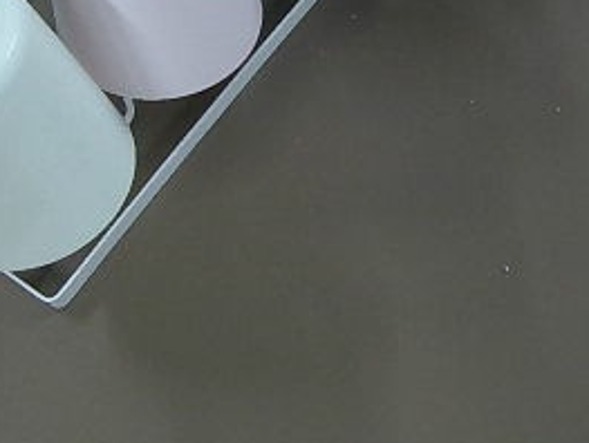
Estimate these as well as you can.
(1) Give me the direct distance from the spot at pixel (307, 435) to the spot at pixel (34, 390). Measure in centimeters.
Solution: approximately 11.2 centimetres
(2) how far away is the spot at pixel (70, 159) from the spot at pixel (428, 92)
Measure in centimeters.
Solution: approximately 18.7 centimetres
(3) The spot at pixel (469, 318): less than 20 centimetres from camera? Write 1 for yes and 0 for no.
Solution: 0
